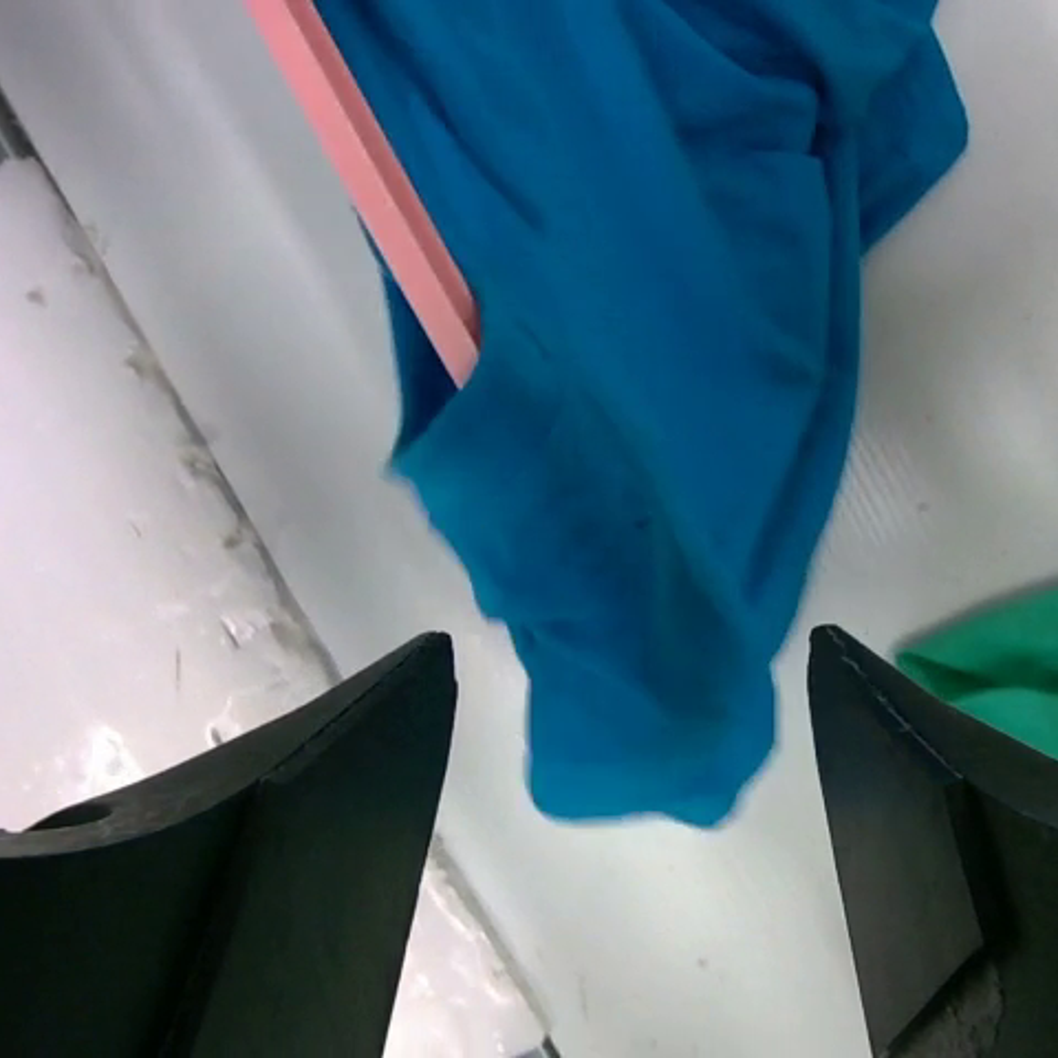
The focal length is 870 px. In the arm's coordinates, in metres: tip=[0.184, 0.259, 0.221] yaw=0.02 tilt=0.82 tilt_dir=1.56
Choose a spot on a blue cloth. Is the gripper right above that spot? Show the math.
Blue cloth: pixel (724, 203)
Where the gripper would land: (639, 557)
Gap right in the picture ≈ 0.031 m
Gap up in the picture ≈ 0.123 m
Picture right, in the arm's axes = (cos(yaw), sin(yaw)) = (cos(0.02), sin(0.02)) = (1.000, 0.020)
Picture up, in the arm's axes = (-sin(yaw), cos(yaw)) = (-0.020, 1.000)
Move = gap right × picture right + gap up × picture up = 0.031 × (1.000, 0.020) + 0.123 × (-0.020, 1.000) = (0.029, 0.124) m
Goal = tip + move = (0.184, 0.259) + (0.029, 0.124) = (0.213, 0.383) m
Distance to move = √(0.029² + 0.124²) = 0.127 m
Lined up (within 0.02 m)? 0.127 ≥ 0.02, so no
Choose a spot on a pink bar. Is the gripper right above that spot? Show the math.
Pink bar: pixel (389, 208)
Where the gripper would land: (639, 557)
Gap right in the picture ≈ -0.041 m
Gap up in the picture ≈ 0.077 m
Picture right, in the arm's axes = (cos(yaw), sin(yaw)) = (cos(0.02), sin(0.02)) = (1.000, 0.020)
Picture up, in the arm's axes = (-sin(yaw), cos(yaw)) = (-0.020, 1.000)
Move = gap right × picture right + gap up × picture up = -0.041 × (1.000, 0.020) + 0.077 × (-0.020, 1.000) = (-0.043, 0.076) m
Goal = tip + move = (0.184, 0.259) + (-0.043, 0.076) = (0.141, 0.335) m
Distance to move = √((-0.043)² + 0.076²) = 0.087 m
Lined up (within 0.02 m)? 0.087 ≥ 0.02, so no
